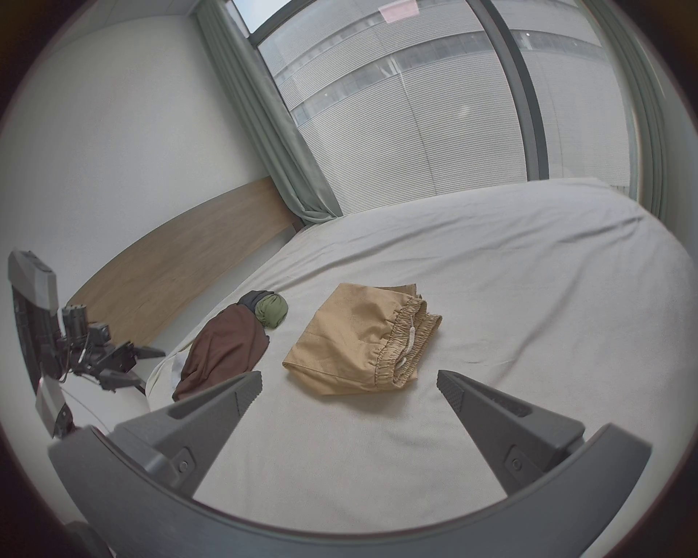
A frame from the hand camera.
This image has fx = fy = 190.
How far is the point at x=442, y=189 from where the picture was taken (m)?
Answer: 1.020
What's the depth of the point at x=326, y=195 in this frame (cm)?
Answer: 125.6
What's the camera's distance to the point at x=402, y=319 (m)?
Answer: 0.290
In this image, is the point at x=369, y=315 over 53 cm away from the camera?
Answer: No.
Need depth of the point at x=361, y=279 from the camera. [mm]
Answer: 527
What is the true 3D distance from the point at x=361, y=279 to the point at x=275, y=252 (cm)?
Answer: 93.9
